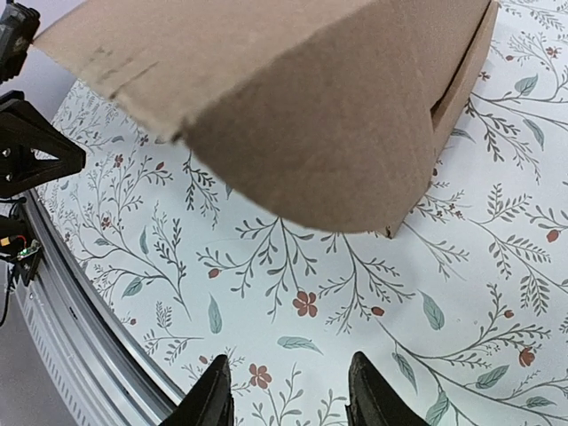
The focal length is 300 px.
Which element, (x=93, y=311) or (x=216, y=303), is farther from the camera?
(x=93, y=311)

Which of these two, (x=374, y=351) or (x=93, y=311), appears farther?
(x=93, y=311)

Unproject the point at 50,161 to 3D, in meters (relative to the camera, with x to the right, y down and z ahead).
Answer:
(-0.190, -0.041, 0.191)

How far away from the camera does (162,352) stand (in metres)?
0.225

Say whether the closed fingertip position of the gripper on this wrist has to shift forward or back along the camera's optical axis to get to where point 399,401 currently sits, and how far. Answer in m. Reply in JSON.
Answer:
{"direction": "back", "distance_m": 0.031}

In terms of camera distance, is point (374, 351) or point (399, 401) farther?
point (374, 351)

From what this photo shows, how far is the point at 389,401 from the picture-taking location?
0.203ft

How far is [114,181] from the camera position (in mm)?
315

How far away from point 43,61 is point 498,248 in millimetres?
778

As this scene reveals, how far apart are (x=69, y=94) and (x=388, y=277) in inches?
25.75

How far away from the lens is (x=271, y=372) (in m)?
0.190

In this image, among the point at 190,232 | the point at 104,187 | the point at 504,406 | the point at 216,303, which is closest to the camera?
the point at 504,406

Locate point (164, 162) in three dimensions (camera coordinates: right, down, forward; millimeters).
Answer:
(-122, -49, 288)

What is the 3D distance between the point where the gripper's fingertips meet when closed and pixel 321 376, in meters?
0.103

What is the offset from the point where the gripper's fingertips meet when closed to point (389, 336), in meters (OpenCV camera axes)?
(0.063, 0.025, 0.077)

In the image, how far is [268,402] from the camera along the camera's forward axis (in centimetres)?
18.3

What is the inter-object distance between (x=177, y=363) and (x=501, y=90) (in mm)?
341

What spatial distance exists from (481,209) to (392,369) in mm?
117

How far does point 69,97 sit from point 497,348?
0.730 meters

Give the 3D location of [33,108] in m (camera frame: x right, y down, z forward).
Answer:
(-0.198, -0.080, 0.170)

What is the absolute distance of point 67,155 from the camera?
0.184 meters

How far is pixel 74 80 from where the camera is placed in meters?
0.511

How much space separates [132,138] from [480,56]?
1.175ft

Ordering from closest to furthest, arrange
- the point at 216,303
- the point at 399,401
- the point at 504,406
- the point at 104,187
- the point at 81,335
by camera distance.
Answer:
the point at 399,401 < the point at 504,406 < the point at 216,303 < the point at 81,335 < the point at 104,187

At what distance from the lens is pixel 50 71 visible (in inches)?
18.17

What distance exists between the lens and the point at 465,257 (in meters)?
0.166

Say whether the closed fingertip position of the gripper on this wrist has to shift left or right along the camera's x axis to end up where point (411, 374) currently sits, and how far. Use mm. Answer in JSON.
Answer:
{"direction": "right", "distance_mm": 77}
